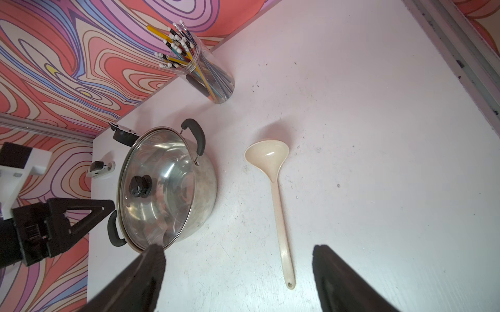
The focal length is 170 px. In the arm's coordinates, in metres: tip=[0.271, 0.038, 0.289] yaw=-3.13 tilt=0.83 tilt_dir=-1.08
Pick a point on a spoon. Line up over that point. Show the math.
Spoon: at (275, 189)
Going straight down, the gripper lands at: (308, 217)
Offset right in the picture ≈ -0.062 m
Offset up in the picture ≈ 0.054 m
Picture right, in the arm's axes = (cos(yaw), sin(yaw)) = (cos(-3.13), sin(-3.13)) = (-1.000, -0.012)
Picture up, in the arm's axes = (-sin(yaw), cos(yaw)) = (0.012, -1.000)
Move = offset right × picture right + offset up × picture up = -0.062 × (-1.000, -0.012) + 0.054 × (0.012, -1.000) = (0.063, -0.053) m
Goal = tip + move = (0.271, 0.038) + (0.063, -0.053) = (0.334, -0.015) m
Distance to move = √(0.063² + (-0.053)²) = 0.082 m
Already lined up (within 0.02 m)? 0.082 ≥ 0.02, so no
